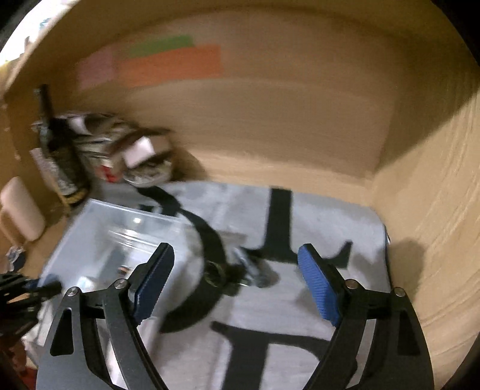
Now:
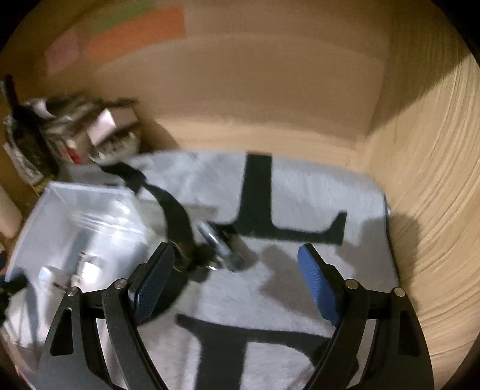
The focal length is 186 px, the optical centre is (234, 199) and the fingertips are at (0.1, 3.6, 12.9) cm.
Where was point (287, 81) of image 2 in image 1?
[307, 125]
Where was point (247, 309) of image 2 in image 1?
[270, 318]
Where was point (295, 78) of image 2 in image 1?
[314, 122]
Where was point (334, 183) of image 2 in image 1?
[343, 216]
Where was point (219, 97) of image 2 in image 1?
[248, 136]
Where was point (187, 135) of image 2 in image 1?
[217, 168]
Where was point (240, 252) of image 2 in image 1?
[266, 272]
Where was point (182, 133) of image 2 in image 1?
[213, 165]
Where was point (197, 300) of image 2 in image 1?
[230, 310]
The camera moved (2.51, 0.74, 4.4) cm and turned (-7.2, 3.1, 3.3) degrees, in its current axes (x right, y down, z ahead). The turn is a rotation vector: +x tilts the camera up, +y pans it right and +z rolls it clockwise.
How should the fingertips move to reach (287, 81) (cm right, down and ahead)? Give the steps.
In image 1: (307, 125)
Lens distortion: too large to triangulate
Estimated depth ≈ 23.4 cm
Right of the camera ≈ 8.0 cm
Down from the camera ≈ -17.9 cm
From the fingertips = (right, down, depth) - fingertips = (8.0, -17.9, 23.4) - (0.1, 3.6, 12.9) = (7.9, -21.5, 10.5) cm
Between the fingers? no
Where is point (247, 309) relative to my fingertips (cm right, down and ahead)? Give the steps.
In image 1: (270, 318)
Lens distortion: too large to triangulate
Estimated depth ≈ 14.1 cm
Right of the camera ≈ 1.1 cm
Down from the camera ≈ 9.6 cm
From the fingertips = (right, down, depth) - fingertips = (1.1, 9.6, 14.1) - (0.1, 3.6, 12.9) = (1.0, 6.0, 1.2) cm
Between the fingers? no
